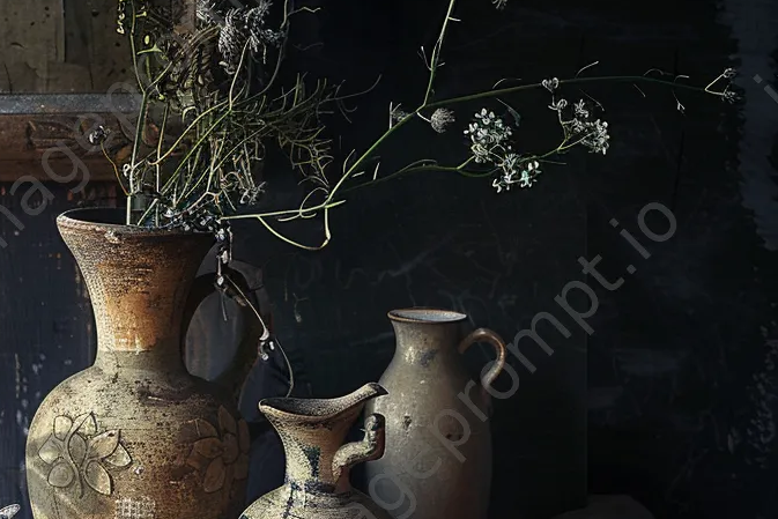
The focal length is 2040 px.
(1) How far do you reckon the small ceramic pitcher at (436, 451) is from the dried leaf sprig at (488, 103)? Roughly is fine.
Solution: The estimated distance from the dried leaf sprig at (488, 103) to the small ceramic pitcher at (436, 451) is 29 cm.
